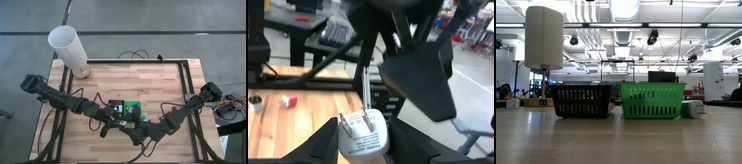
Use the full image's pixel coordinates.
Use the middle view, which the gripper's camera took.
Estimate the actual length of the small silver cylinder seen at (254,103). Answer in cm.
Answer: 4.8
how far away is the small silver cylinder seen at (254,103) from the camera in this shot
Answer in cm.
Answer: 44.4
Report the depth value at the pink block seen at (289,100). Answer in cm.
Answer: 48.9
